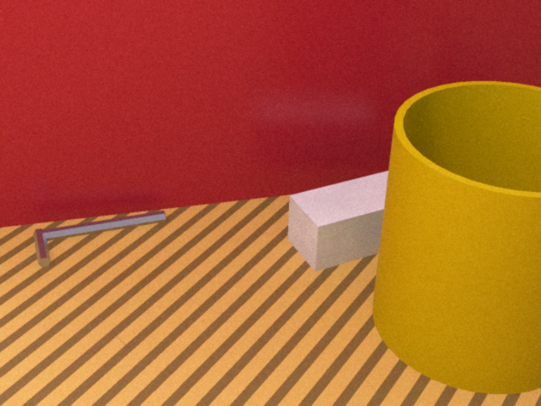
The photo places the mug at (464, 238) at a depth of 27.1cm.
The z-distance from the camera to the hex key at (89, 229) is 37.6cm.
The direct distance between the hex key at (89, 229) and the mug at (464, 238) works out to 17.8cm.
Measured in 3D, the distance from the block at (338, 221) to pixel (505, 117) is 7.8cm.
The segment joining pixel (424, 8) and pixel (257, 174) has a length of 10.7cm.
Pixel (489, 359) appears at a camera distance of 29.4cm.
Comparing how far pixel (528, 178) and pixel (257, 174) are from the camera, the farther is pixel (257, 174).
